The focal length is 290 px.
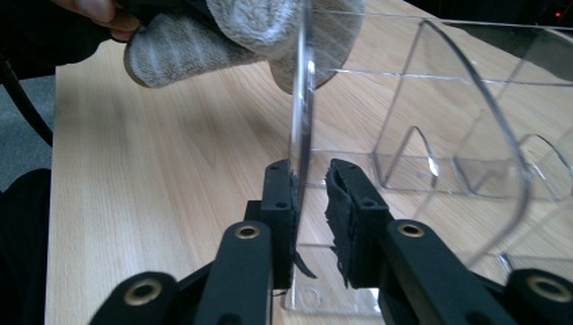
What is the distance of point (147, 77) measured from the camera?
6.98 inches

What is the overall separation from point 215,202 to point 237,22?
0.442 feet

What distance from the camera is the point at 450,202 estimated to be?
245mm

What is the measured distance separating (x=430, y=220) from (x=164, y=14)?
0.773 feet

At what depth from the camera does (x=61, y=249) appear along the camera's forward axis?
0.199 meters

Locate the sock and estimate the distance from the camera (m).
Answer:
[216,39], 0.173 m

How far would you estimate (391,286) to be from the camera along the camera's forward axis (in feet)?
0.232

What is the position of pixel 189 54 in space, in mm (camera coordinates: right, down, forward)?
(-57, -64, 175)

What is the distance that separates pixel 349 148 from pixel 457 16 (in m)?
1.528

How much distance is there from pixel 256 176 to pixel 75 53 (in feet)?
0.562

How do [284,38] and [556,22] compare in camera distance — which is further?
[556,22]

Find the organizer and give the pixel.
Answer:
[465, 102]

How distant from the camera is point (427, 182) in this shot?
25.7 centimetres

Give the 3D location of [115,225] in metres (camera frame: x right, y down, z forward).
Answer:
(-0.125, 0.046, 0.215)

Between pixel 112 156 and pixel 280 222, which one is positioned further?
pixel 112 156

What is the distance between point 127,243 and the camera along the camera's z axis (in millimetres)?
206

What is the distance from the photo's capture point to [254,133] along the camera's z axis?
29.2cm

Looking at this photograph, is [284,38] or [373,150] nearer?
[284,38]

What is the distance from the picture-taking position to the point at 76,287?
0.183 metres
